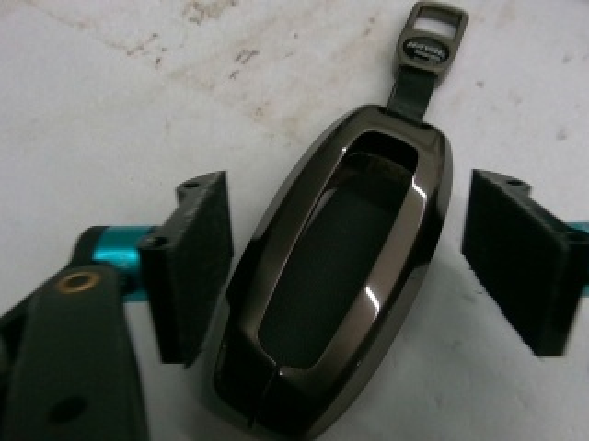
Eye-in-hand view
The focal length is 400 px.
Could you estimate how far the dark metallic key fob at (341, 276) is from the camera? 9.4 cm
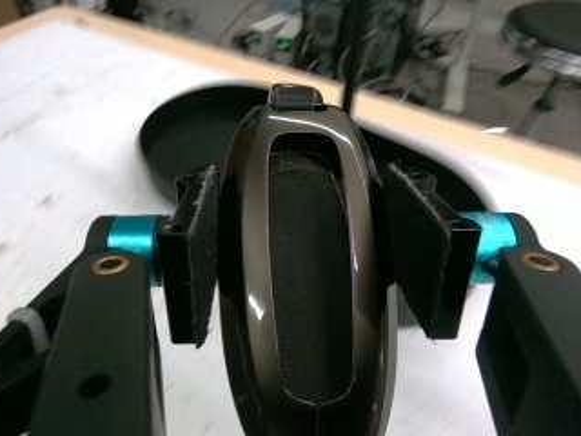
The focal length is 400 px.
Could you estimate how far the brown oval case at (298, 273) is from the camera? 9.5 cm
